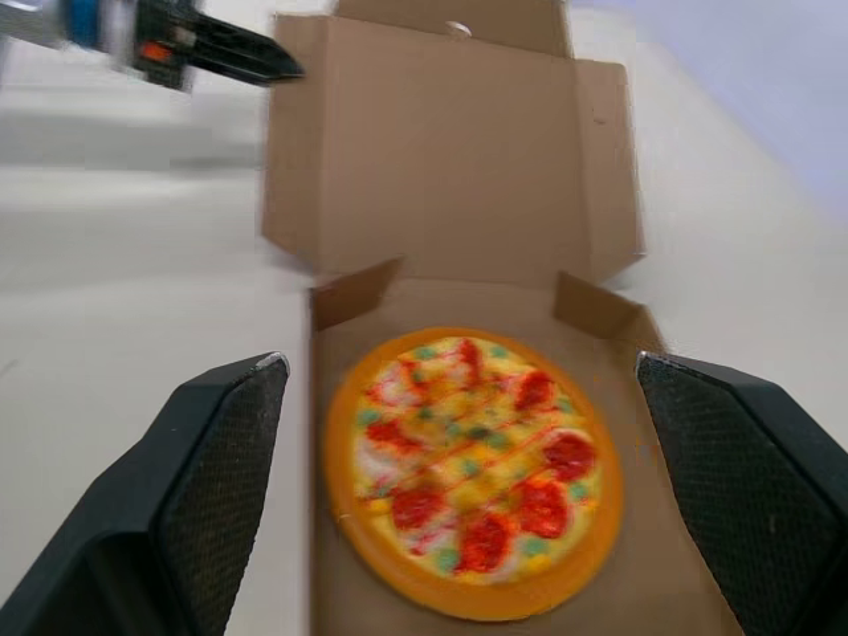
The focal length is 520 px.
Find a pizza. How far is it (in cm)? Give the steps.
Location: (478, 467)
Opposite edges: (439, 338), (508, 582)
Apparent size = √((508 − 439)² + (582 − 338)²) = 254 px
True size ≈ 13.9 cm
Distance from the camera = focal length × true size / apparent size = 520 × 13.9 / 254 = 28.5 cm
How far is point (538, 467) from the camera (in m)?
0.282
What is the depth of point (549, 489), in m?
0.275
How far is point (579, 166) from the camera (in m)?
0.404
